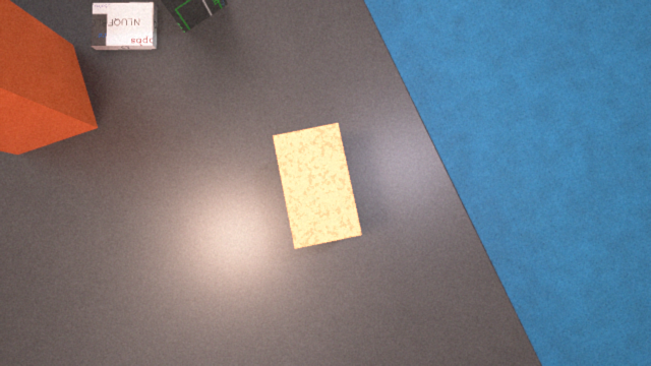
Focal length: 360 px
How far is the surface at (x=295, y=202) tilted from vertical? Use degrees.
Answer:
90°
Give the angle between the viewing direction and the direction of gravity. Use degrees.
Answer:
6°
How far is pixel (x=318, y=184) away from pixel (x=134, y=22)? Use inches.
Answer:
10.2 inches
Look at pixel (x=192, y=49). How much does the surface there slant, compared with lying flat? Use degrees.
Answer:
0°
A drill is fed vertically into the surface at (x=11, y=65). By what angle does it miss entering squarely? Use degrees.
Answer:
90°
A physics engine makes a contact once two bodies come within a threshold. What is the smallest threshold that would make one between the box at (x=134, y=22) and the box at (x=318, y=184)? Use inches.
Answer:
6.7 inches
